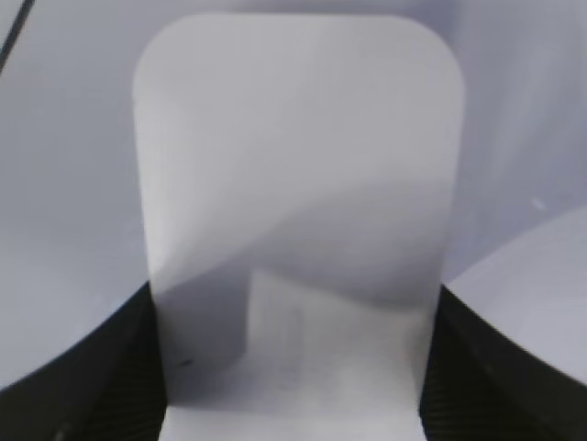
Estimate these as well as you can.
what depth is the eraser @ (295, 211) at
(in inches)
4 inches
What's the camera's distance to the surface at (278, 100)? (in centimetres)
8 centimetres
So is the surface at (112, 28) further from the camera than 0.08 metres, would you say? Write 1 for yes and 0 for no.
1
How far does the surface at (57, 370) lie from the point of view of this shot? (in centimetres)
8 centimetres
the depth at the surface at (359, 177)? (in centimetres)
9 centimetres
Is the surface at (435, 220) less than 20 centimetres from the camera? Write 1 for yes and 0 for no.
1
